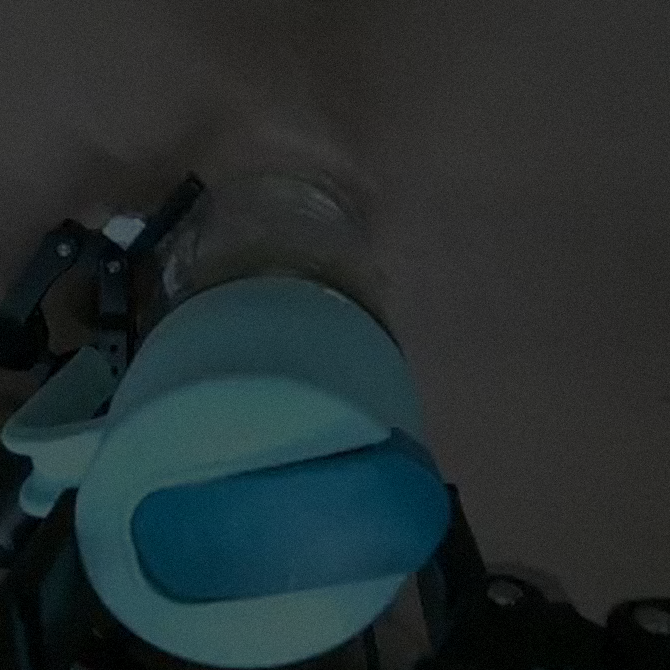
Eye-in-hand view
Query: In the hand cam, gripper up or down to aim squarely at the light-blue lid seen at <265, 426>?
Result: Up.
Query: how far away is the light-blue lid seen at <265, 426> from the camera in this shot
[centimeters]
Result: Around 12.0 cm.
